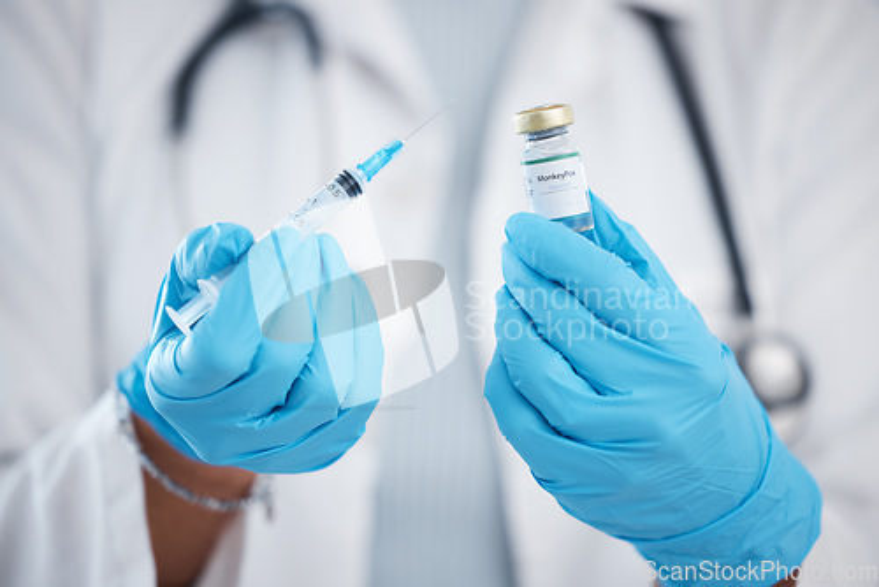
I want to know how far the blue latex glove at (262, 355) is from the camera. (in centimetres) ~25.0 cm
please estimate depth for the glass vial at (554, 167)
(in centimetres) ~24.6 cm
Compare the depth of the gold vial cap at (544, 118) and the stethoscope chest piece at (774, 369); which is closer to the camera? the gold vial cap
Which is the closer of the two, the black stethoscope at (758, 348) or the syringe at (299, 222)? the syringe
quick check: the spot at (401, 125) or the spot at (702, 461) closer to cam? the spot at (702, 461)
